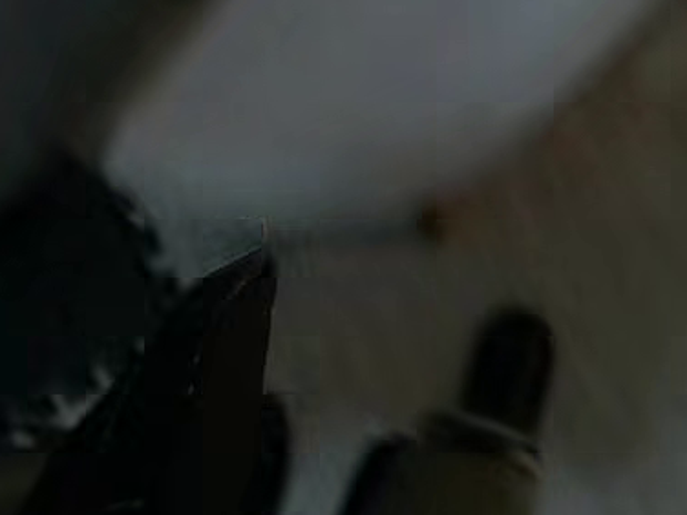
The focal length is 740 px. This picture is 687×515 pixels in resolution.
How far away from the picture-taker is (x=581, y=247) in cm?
61.5

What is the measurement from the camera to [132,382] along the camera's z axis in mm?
83

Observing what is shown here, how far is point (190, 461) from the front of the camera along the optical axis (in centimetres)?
7.9

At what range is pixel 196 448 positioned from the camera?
0.080m

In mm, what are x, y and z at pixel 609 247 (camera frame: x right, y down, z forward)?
(225, -8, 608)

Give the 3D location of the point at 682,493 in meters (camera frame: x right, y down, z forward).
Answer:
(0.270, 0.189, 0.582)

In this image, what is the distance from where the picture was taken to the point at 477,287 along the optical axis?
0.641 metres

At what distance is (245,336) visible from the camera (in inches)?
3.92

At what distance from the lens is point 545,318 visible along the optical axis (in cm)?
62.1

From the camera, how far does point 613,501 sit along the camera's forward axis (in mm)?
594

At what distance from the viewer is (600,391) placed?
1.982ft

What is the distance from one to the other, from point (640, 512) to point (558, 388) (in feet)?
0.376

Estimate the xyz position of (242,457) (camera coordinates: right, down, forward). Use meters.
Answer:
(-0.012, 0.025, 0.097)
